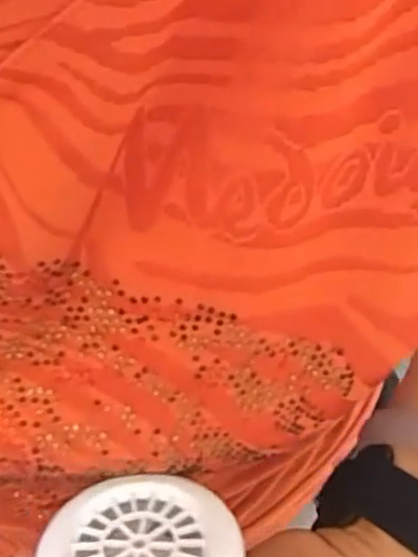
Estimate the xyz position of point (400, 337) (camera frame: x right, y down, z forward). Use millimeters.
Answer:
(51, 16, 195)

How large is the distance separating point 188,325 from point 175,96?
57 mm

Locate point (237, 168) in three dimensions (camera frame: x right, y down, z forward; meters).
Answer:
(0.007, -0.024, 0.165)

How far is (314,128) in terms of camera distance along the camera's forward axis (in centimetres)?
15.5

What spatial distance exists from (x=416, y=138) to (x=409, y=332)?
0.179 ft

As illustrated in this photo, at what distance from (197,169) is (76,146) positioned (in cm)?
2.8

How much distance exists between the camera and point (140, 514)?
21.2 centimetres

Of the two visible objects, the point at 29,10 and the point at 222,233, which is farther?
the point at 222,233

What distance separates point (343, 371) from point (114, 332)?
0.06 m

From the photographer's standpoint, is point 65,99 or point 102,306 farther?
point 102,306

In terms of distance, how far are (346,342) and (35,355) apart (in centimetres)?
8.4

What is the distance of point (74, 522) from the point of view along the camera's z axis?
21.1 cm

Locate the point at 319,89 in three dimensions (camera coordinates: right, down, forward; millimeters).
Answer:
(22, -37, 150)

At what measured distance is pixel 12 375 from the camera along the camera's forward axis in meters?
0.21

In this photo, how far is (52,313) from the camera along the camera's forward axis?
0.645ft

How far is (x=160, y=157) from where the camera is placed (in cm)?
17.2

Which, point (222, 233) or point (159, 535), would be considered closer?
point (222, 233)

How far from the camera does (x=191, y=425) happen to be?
20.4 cm

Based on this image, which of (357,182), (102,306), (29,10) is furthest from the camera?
(102,306)

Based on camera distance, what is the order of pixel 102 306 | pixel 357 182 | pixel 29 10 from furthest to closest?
1. pixel 102 306
2. pixel 357 182
3. pixel 29 10

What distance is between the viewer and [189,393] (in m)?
0.20

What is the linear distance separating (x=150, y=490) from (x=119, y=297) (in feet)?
0.21

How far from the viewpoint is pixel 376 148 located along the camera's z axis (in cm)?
16.7
